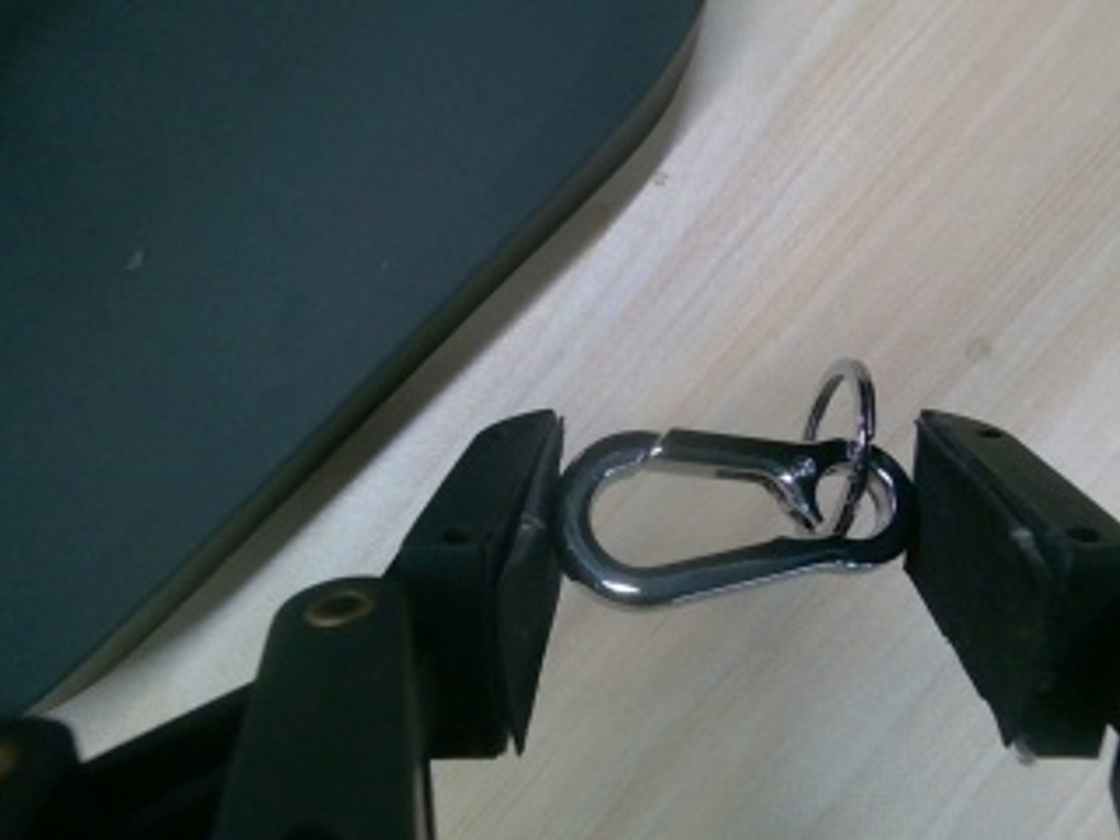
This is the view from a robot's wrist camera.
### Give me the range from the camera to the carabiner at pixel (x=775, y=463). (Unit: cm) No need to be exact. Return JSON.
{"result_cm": 10}

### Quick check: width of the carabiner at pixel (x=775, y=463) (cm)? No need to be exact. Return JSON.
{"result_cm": 2}

